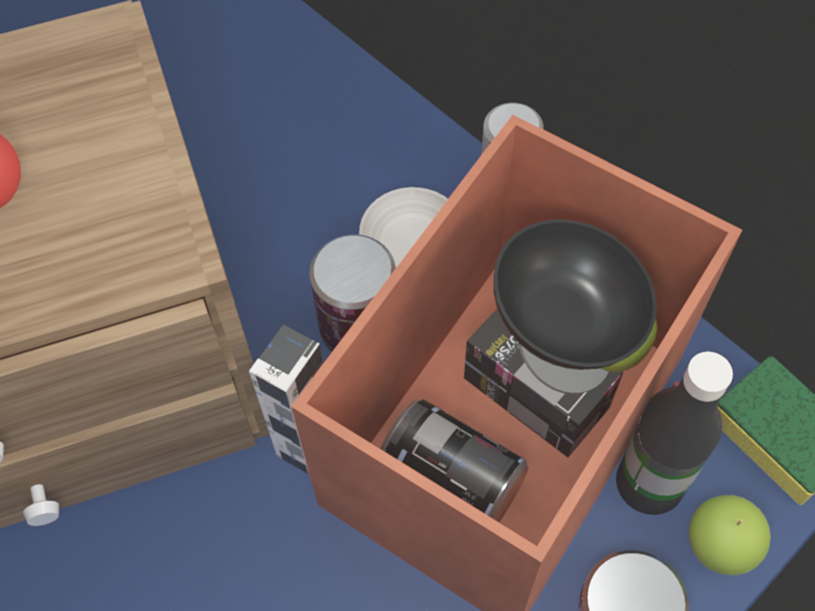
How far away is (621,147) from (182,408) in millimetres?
1289

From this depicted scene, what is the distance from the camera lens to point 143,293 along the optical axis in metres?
0.749

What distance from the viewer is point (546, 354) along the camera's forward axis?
0.810 m

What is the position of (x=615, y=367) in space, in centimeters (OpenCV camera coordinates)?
(16.6, 5.0, 89.3)

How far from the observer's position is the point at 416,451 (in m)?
0.914

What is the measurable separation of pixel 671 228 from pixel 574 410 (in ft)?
0.552

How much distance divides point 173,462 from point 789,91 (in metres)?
1.495

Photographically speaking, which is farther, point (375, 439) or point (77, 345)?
point (375, 439)

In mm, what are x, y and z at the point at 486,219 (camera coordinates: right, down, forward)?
(68, -74, 954)

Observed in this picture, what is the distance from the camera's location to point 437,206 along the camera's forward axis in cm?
109.5

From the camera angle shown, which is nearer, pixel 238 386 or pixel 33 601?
pixel 33 601

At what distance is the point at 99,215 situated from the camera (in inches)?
30.66

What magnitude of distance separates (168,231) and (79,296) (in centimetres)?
7.5

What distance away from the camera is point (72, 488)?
92.8 cm

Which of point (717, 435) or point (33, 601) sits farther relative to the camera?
point (33, 601)

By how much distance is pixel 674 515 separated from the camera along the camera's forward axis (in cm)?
96.2

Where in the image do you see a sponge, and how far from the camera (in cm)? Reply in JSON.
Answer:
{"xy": [774, 426], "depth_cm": 96.0}

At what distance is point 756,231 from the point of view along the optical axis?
1894 millimetres
